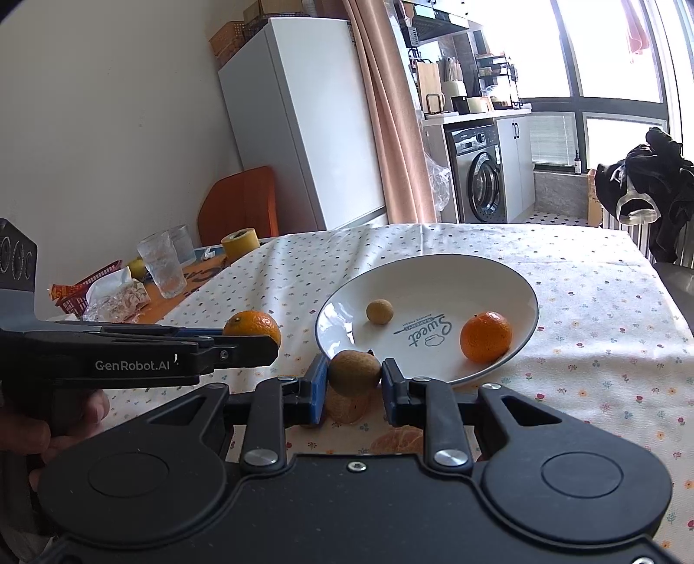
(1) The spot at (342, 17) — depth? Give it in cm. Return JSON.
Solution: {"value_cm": 103.5}
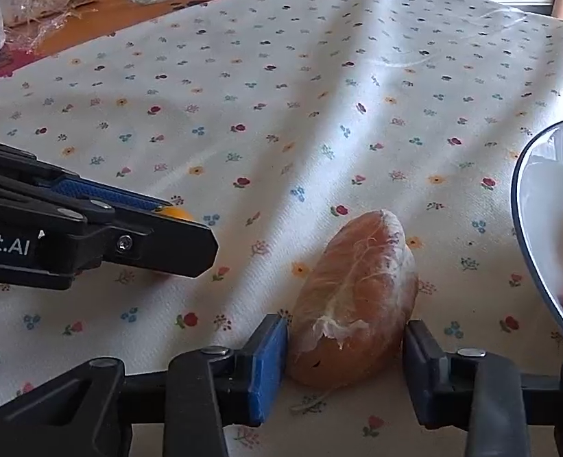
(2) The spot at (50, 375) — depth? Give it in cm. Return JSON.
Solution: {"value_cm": 16.4}
